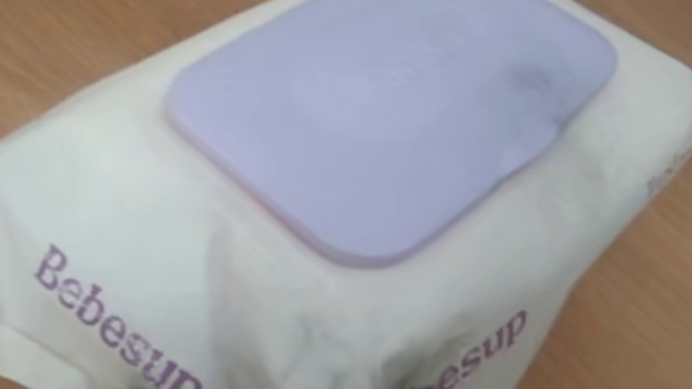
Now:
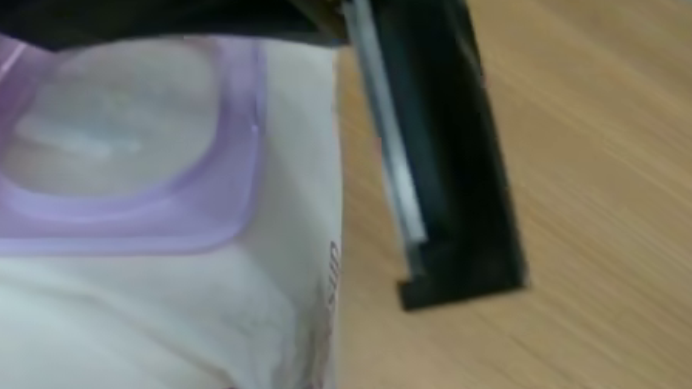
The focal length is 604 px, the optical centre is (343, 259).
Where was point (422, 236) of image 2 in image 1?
moved
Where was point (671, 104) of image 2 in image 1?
out of view
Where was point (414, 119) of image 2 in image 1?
moved
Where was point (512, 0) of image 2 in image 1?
out of view
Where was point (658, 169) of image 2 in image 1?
out of view
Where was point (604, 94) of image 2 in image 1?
out of view
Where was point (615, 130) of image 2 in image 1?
out of view
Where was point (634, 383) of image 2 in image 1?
out of view
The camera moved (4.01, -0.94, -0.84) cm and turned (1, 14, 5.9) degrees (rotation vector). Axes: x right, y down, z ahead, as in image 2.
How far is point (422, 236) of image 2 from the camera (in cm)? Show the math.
Same point in image 1: it moved, so can't triangulate
Depth by eye ≈ 8.8 cm
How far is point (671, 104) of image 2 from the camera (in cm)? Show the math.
Same point in image 1: out of view, so can't triangulate
Depth by eye ≈ 43.1 cm
